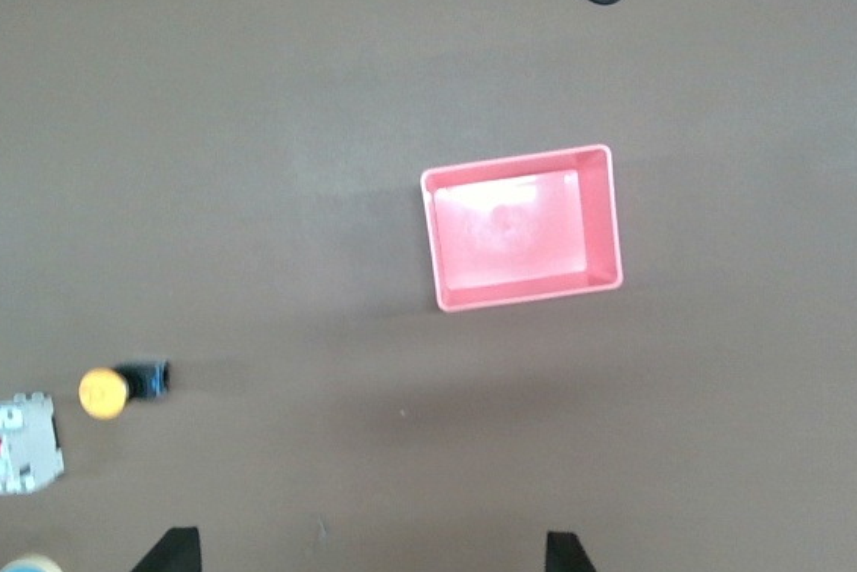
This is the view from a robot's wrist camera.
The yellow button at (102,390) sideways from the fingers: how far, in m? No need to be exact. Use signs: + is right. -0.24
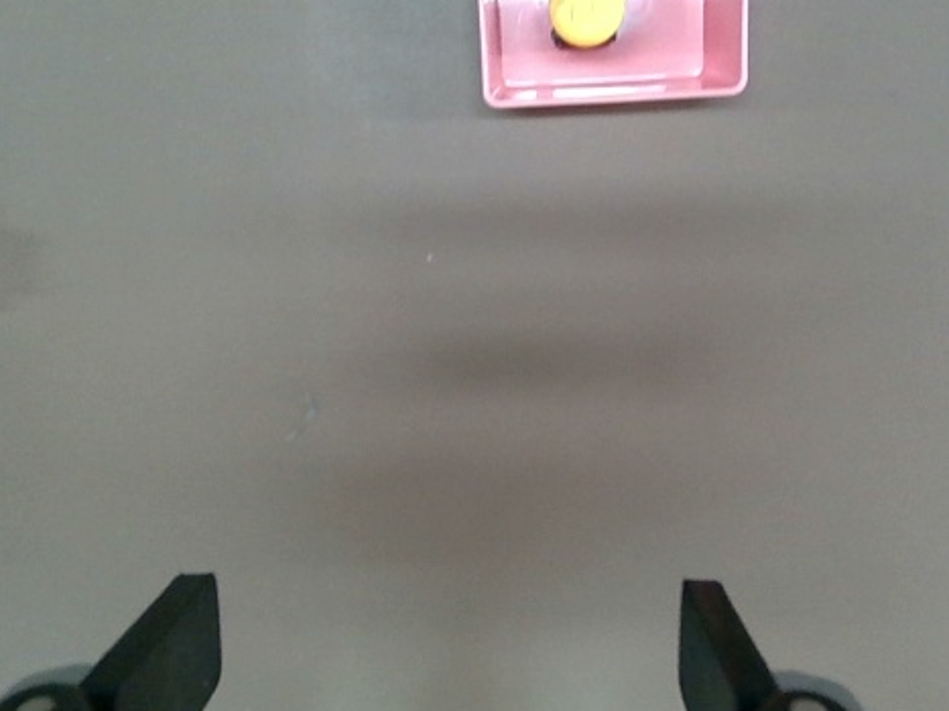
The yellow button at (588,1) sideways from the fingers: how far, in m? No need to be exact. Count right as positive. 0.05
